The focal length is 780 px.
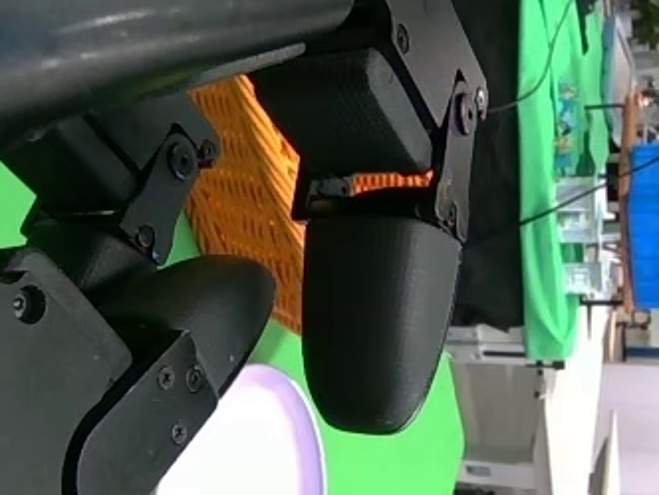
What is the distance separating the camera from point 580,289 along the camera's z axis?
1181mm

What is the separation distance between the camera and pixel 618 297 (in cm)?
126.6

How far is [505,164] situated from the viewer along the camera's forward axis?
1.05 metres

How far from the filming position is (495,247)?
1130 mm

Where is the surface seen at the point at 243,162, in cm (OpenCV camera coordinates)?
(-4.2, -4.2, 38.7)

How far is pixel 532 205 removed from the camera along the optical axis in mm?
1078

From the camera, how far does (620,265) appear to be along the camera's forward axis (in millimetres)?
1230

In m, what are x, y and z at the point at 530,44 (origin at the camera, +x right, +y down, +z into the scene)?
(0.259, -0.260, 0.983)

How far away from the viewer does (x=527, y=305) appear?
1.16 m

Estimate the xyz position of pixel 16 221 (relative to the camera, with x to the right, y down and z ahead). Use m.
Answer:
(-0.126, -0.011, 0.322)

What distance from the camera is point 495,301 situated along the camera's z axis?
1.18 m

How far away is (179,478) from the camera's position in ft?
1.33
